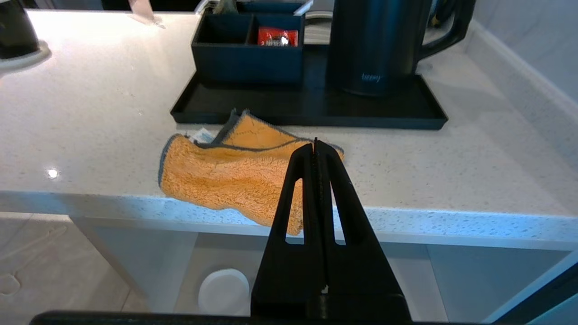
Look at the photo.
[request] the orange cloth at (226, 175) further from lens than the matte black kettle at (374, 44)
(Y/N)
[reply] N.
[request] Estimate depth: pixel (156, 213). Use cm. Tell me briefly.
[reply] The distance between the lens and pixel (156, 213) is 30.6cm.
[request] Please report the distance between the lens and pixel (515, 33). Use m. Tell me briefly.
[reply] The distance between the lens and pixel (515, 33) is 0.453m.
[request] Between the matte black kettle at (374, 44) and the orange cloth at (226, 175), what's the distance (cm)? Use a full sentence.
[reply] The estimated distance from the orange cloth at (226, 175) to the matte black kettle at (374, 44) is 26.6cm.
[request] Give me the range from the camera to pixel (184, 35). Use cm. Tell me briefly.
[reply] Looking through the camera, pixel (184, 35) is about 61.3cm away.
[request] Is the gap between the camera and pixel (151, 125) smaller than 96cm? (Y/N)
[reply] Y.
